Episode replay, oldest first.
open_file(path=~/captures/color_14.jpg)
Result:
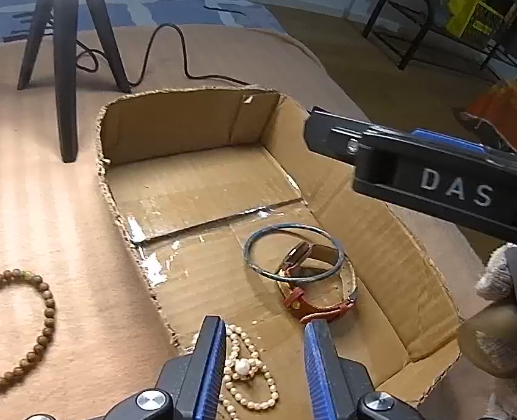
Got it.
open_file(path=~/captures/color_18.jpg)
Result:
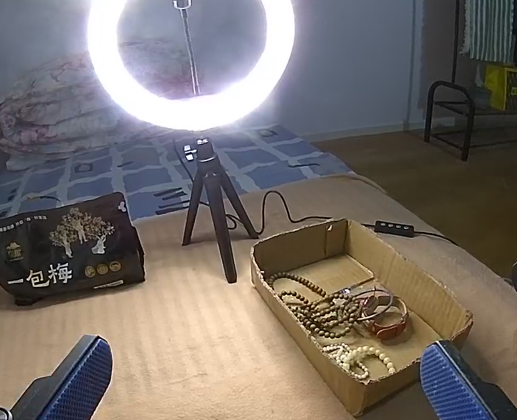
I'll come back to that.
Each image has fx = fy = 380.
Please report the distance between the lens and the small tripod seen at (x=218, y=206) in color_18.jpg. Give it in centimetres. 53.6 centimetres
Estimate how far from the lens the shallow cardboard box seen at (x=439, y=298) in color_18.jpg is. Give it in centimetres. 41.1 centimetres
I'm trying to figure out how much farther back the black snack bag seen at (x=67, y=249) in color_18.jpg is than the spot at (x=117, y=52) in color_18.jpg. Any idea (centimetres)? 7.7 centimetres
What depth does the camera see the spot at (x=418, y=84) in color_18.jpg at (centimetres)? 215.2 centimetres
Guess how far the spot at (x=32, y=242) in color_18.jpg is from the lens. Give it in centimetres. 47.3 centimetres
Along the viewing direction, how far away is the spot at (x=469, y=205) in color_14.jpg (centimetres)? 9.3 centimetres
